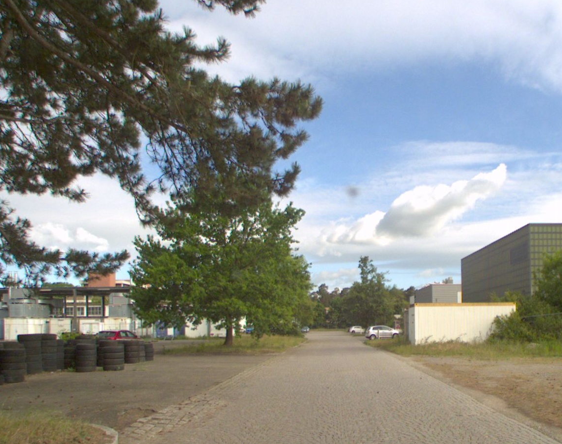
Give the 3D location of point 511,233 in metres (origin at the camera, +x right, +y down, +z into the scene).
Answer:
(22.88, 0.90, 45.24)

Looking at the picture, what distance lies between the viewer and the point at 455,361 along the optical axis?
17775 millimetres

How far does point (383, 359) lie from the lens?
20.4 metres

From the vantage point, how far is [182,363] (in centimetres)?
2089

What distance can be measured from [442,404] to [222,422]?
13.6 feet

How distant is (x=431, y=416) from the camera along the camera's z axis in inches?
284

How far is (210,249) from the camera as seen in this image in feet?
91.1

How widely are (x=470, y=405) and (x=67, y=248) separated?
368 inches

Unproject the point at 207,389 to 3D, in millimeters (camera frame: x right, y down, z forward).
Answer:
(-1822, 4134, 11678)

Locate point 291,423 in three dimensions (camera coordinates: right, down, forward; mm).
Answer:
(165, 3117, 7113)

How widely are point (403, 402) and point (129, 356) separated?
15.6 m

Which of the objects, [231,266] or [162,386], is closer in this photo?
[162,386]

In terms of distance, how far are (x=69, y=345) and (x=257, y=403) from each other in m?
12.1

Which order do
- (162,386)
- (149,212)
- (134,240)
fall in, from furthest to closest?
1. (134,240)
2. (162,386)
3. (149,212)

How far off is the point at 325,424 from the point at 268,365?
12645 millimetres

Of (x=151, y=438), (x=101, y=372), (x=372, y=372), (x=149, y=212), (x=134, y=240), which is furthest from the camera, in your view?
(x=134, y=240)

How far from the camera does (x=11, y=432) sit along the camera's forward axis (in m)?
5.95

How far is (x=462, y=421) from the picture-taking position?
21.8 ft

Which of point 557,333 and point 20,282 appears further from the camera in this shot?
point 557,333

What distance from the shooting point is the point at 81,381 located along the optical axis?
13984 millimetres

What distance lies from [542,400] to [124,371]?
13479mm

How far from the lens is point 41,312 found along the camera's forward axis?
6778 centimetres

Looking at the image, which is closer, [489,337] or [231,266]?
[489,337]
